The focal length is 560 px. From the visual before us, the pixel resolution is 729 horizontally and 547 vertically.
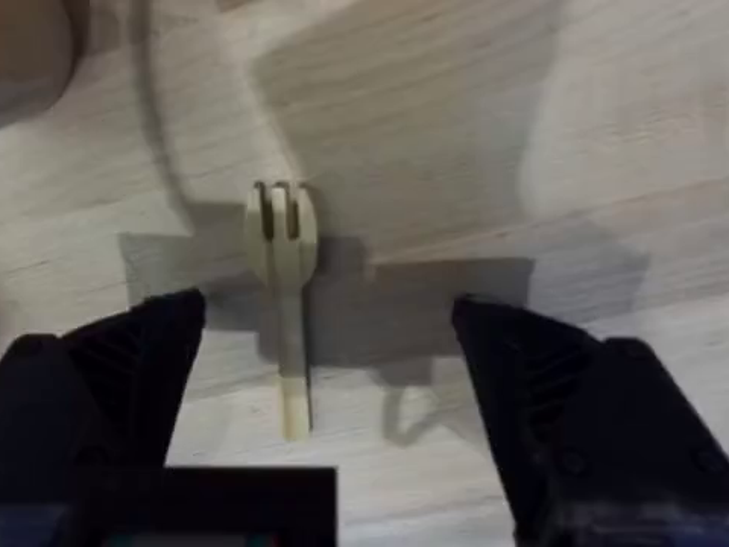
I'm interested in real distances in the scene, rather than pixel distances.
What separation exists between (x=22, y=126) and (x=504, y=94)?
0.514ft

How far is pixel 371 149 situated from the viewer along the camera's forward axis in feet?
0.594

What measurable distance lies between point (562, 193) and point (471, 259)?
0.037 m

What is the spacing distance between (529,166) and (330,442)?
0.141 metres

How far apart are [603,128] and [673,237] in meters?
0.049

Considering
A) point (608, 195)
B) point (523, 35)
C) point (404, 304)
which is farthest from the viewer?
point (404, 304)

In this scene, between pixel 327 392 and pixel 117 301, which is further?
pixel 327 392

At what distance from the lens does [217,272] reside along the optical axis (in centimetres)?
20.3

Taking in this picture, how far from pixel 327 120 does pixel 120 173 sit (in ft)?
0.240

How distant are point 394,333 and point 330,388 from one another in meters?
0.037

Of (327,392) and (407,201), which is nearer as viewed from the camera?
(407,201)

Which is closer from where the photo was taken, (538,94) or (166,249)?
(538,94)

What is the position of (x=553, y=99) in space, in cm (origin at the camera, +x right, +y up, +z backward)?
(5.8, 5.4, -17.4)

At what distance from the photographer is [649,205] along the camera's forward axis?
7.52 inches

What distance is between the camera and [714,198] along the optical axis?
19.0cm

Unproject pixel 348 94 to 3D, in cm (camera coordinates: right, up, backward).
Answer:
(-0.5, 5.6, -17.3)

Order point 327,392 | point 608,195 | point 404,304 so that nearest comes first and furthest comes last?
point 608,195 < point 404,304 < point 327,392

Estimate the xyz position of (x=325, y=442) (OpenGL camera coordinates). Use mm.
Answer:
(-17, -74, -243)

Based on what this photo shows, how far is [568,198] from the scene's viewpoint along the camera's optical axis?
7.46 inches

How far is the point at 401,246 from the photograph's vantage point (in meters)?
0.198

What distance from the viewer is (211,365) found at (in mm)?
223

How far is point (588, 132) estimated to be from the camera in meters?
0.179

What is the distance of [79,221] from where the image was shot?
0.631 ft
